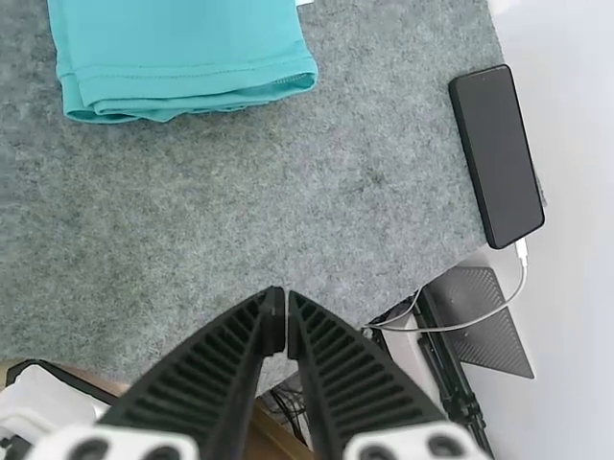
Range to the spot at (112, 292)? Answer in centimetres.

It's about 25.2 cm away.

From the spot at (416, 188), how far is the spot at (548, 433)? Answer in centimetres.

I get 99.2 cm.

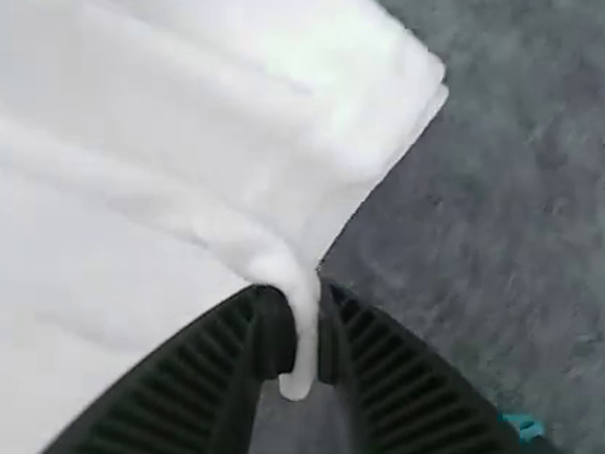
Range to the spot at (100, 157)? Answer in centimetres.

It's about 15.1 cm away.

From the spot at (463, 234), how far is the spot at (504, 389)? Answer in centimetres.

I get 5.7 cm.

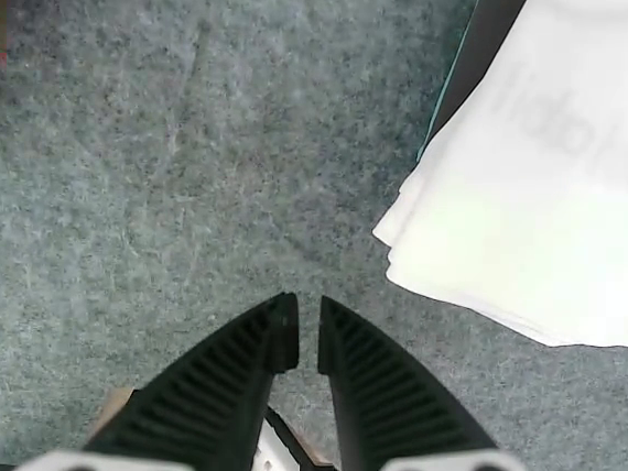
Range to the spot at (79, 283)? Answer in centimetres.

It's about 24.6 cm away.

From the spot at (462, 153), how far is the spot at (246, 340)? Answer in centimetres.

I get 9.6 cm.

